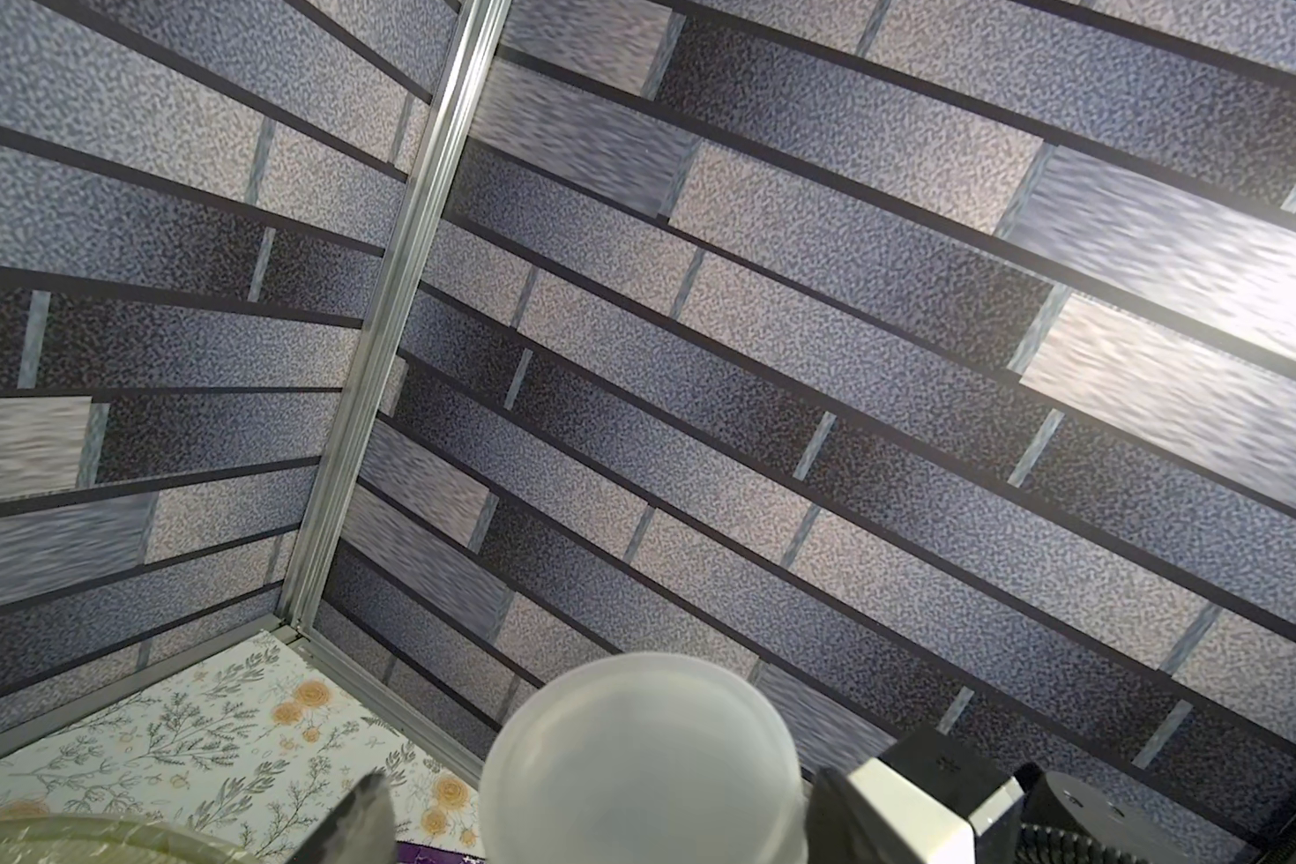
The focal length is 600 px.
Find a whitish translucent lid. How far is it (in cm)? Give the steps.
Position in the image: (639, 797)
Edges: (482, 821), (801, 821)
Size in the image = 801 - 482 = 319 px
True size ≈ 4.9 cm
Depth = focal length * true size / size in the image = 600 * 4.9 / 319 = 9.2 cm
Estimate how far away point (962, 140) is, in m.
0.525
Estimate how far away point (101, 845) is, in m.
0.237
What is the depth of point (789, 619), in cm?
62.4
